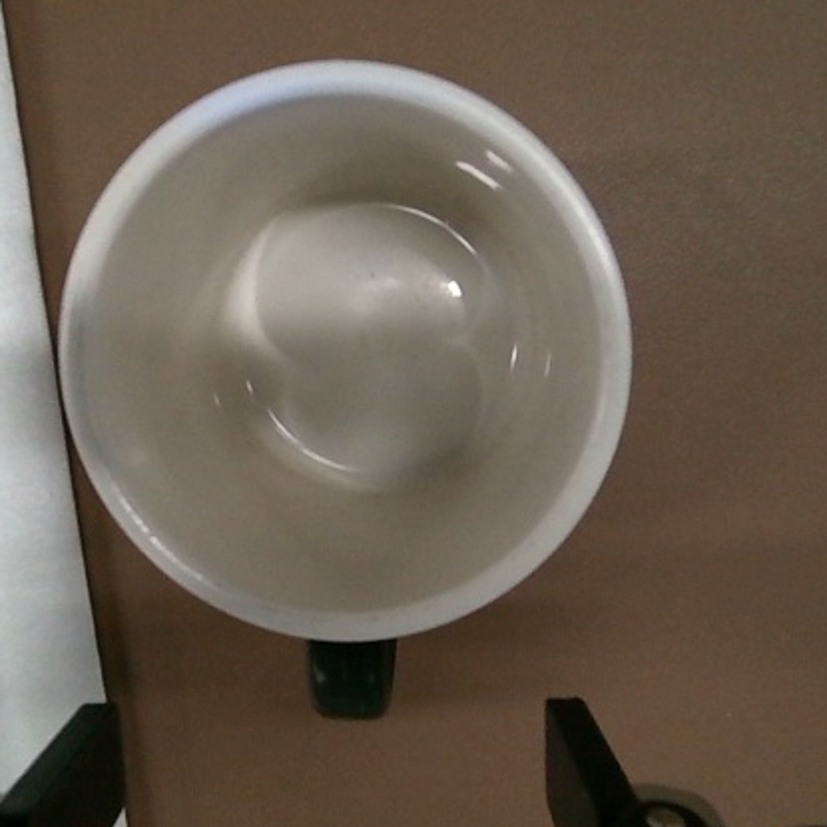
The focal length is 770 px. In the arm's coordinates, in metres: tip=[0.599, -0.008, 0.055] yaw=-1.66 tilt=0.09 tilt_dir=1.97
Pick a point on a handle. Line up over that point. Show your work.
Handle: pixel (351, 672)
Spot straight below the gripper: (340, 695)
Gap right in the image: about 0.002 m
Gap up in the image: about 0.006 m
Image right, in the arm's axes = (cos(yaw), sin(yaw)) = (cos(-1.66), sin(-1.66)) = (-0.089, -0.996)
Image up, in the arm's axes = (-sin(yaw), cos(yaw)) = (0.996, -0.089)
Move = gap right * image right + gap up * image up = 0.002 * (-0.089, -0.996) + 0.006 * (0.996, -0.089) = (0.006, -0.003) m
Goal = tip + move = (0.599, -0.008) + (0.006, -0.003) = (0.605, -0.011) m
Distance to move = sqrt(0.006^2 + (-0.003)^2) = 0.007 m
Lined up already (within 0.02 m)? 0.007 < 0.02, so yes
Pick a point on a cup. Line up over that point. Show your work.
Cup: pixel (347, 353)
Spot straight below the gripper: (340, 695)
Gap right in the image: about -0.003 m
Gap up in the image: about 0.074 m
Image right, in the arm's axes = (cos(yaw), sin(yaw)) = (cos(-1.66), sin(-1.66)) = (-0.089, -0.996)
Image up, in the arm's axes = (-sin(yaw), cos(yaw)) = (0.996, -0.089)
Move = gap right * image right + gap up * image up = -0.003 * (-0.089, -0.996) + 0.074 * (0.996, -0.089) = (0.074, -0.004) m
Goal = tip + move = (0.599, -0.008) + (0.074, -0.004) = (0.673, -0.012) m
Distance to move = sqrt(0.074^2 + (-0.004)^2) = 0.074 m
Lined up already (within 0.02 m)? 0.074 >= 0.02, so no
